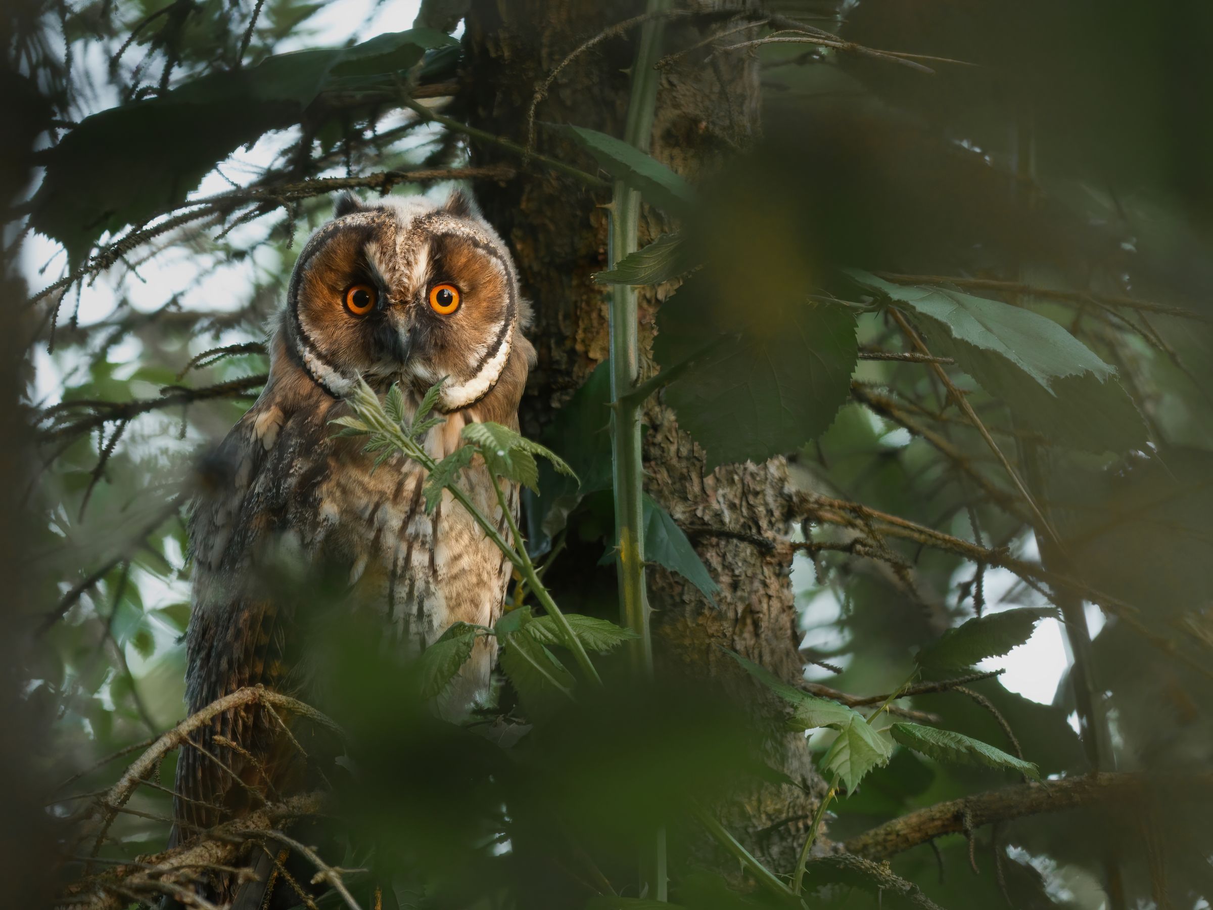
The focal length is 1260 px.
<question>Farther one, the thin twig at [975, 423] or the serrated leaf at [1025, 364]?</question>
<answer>thin twig</answer>
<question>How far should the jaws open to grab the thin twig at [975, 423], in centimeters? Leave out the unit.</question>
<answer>0.3</answer>
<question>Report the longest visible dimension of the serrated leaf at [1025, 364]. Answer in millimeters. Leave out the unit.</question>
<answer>87</answer>
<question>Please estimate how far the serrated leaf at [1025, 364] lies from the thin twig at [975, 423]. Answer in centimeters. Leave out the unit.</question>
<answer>13.9</answer>
